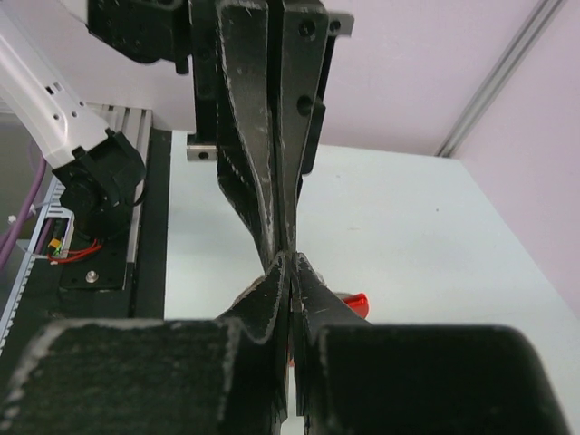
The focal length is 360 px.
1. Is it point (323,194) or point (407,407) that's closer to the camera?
point (407,407)
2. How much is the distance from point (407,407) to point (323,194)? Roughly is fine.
66 cm
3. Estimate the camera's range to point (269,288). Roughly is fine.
10 cm
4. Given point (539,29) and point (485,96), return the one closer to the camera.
point (539,29)
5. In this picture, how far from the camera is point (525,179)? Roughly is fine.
74 cm
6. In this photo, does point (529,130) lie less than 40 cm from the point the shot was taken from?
no
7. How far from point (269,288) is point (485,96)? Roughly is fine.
91 cm
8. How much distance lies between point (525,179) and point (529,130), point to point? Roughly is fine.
10 cm
